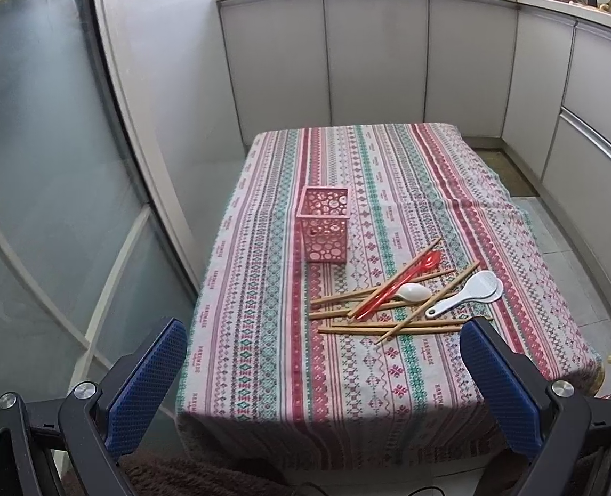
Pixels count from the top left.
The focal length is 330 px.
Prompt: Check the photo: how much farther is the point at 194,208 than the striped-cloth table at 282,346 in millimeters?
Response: 497

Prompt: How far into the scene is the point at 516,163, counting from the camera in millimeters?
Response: 1210

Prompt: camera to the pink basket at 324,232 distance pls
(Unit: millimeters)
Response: 490

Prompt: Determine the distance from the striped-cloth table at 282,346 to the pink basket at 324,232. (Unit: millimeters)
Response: 178

